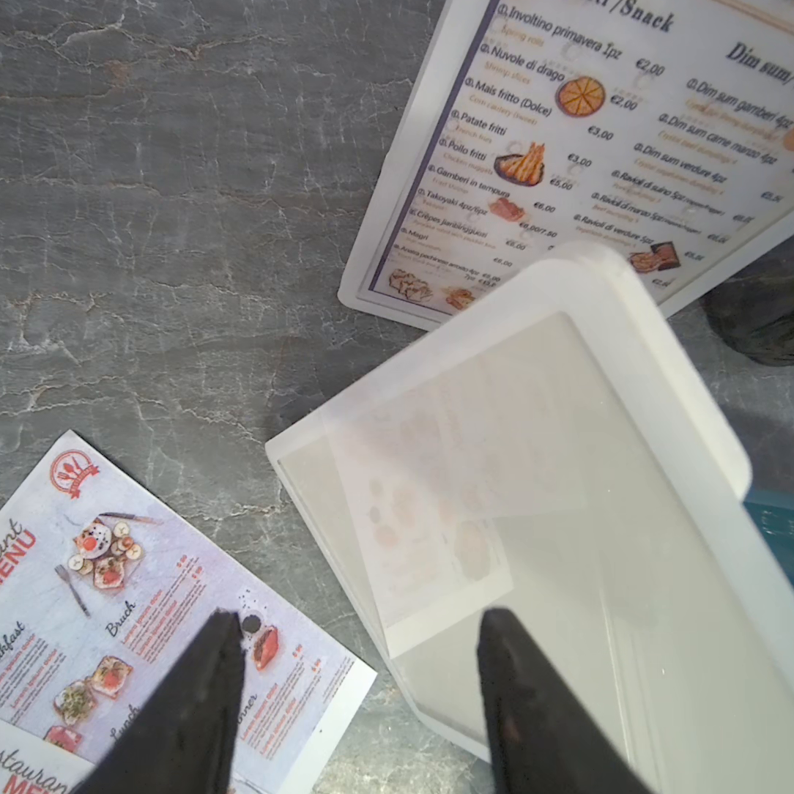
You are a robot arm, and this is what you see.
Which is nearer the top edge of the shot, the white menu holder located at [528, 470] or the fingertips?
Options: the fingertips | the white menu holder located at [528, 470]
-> the white menu holder located at [528, 470]
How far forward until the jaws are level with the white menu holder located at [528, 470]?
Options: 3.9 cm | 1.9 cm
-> 3.9 cm
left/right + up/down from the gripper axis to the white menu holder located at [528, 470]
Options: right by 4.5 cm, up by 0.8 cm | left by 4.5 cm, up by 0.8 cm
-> right by 4.5 cm, up by 0.8 cm
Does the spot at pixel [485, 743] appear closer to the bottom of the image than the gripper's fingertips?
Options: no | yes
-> yes
